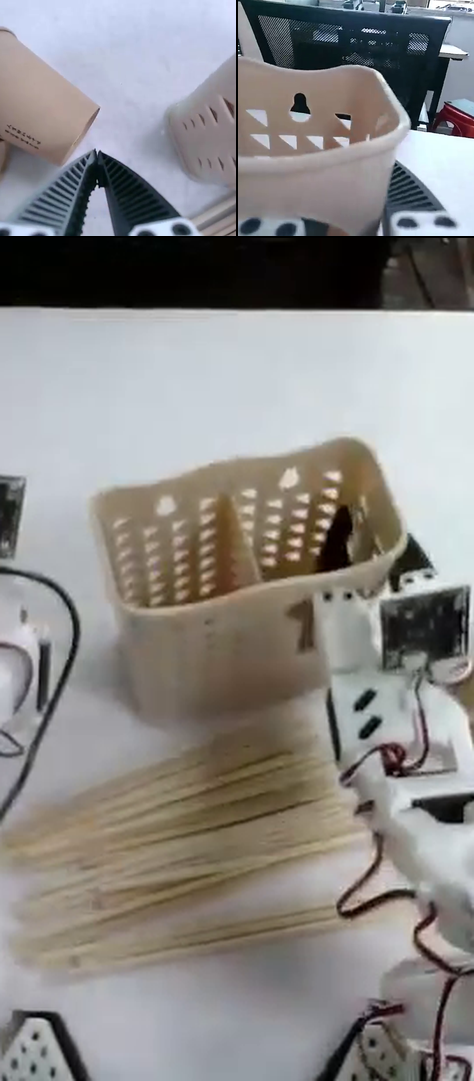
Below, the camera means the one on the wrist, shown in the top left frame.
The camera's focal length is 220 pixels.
The distance between the lens and the cup at x=16, y=94 is 13.0 cm.
Measured in 3D, the distance from the cup at x=16, y=94 to pixel x=146, y=27 is 12.8 cm.
Between pixel x=69, y=181 and pixel x=233, y=42, the one that comes first in depth is pixel x=69, y=181.
